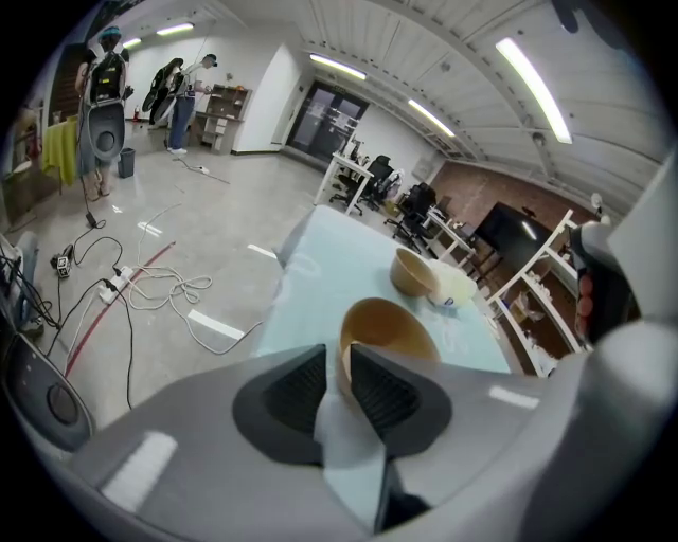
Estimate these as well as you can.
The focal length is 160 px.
the depth at the surface at 458,205? Give it in cm. Answer in JSON.
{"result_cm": 329}
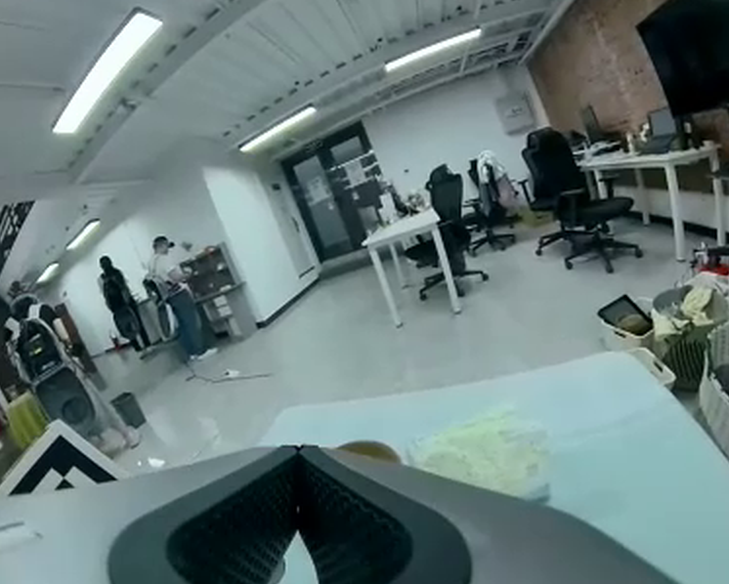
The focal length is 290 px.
the depth at the surface at 403,186? Give it in cm. Answer in JSON.
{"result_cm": 484}
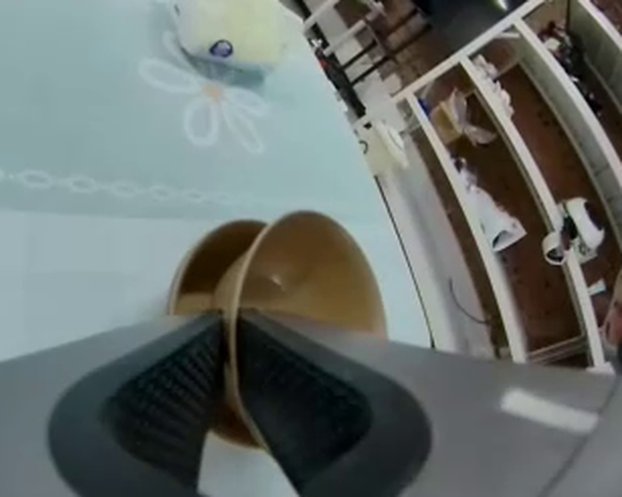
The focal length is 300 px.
the depth at the surface at 81,205? Give it in cm. Answer in JSON.
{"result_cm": 14}
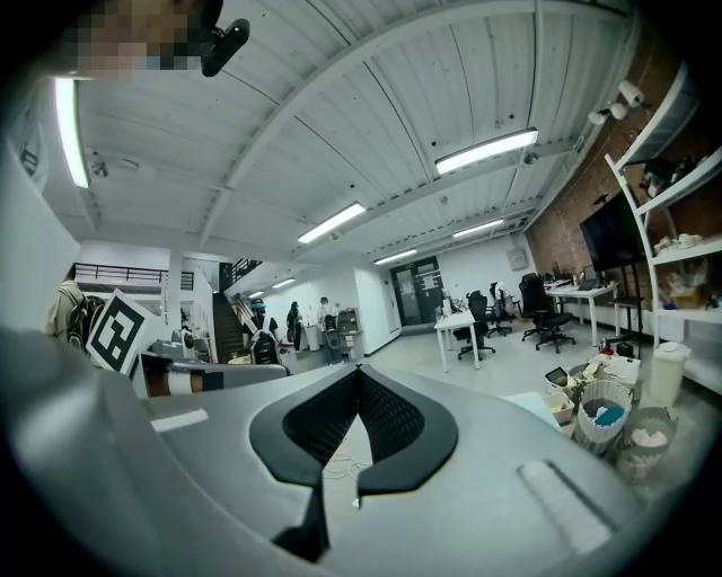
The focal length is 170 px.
the depth at the surface at 436,296? Give it in cm. Answer in JSON.
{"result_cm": 503}
